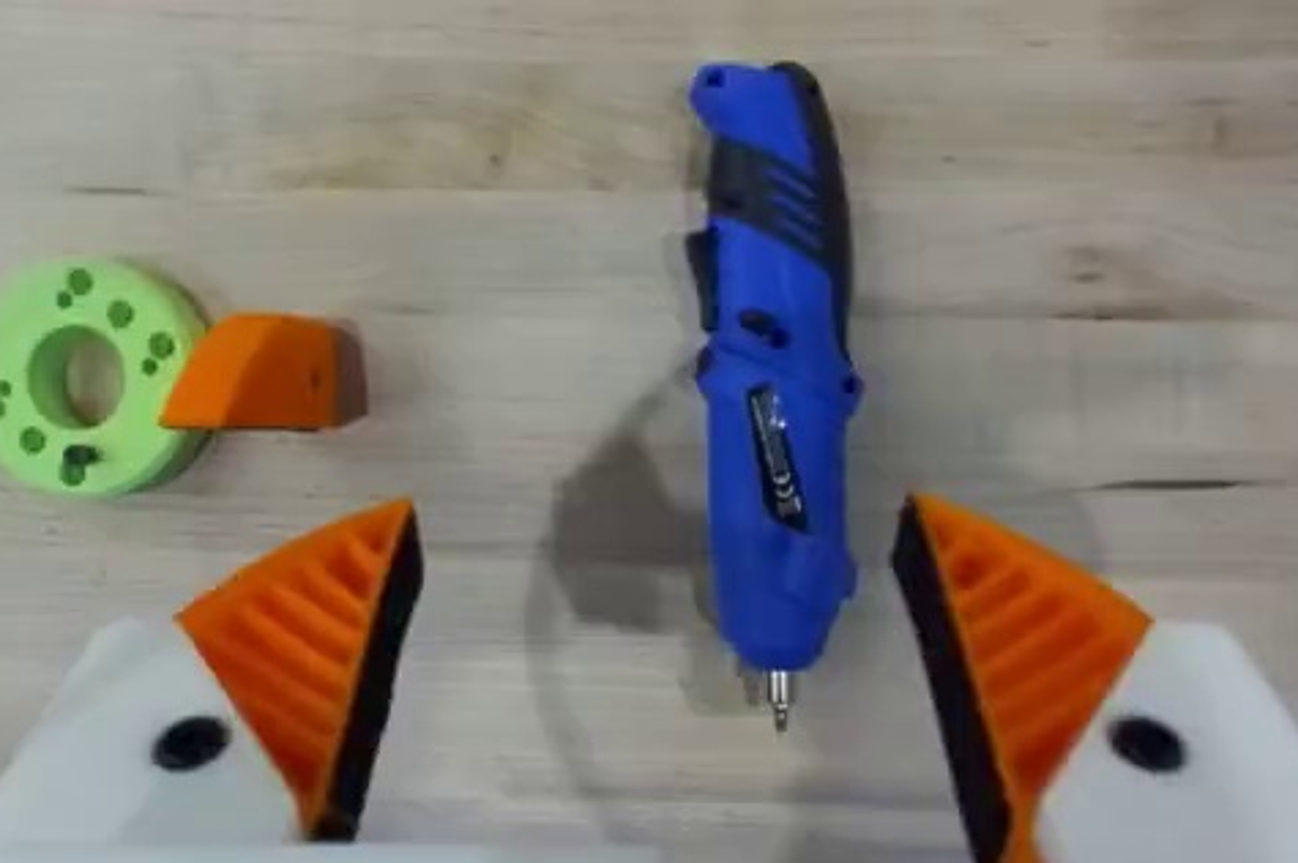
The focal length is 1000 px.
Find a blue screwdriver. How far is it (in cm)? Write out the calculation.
Location: (774, 383)
Edges: (756, 66), (796, 671)
Apparent size = sqrt((796 - 756)**2 + (671 - 66)**2) = 606 px
Real size ~ 19.9 cm
Depth = focal length * real size / apparent size = 1000 * 19.9 / 606 = 32.8 cm
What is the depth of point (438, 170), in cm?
37.0
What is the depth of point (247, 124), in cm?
37.4
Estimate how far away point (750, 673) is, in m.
0.370
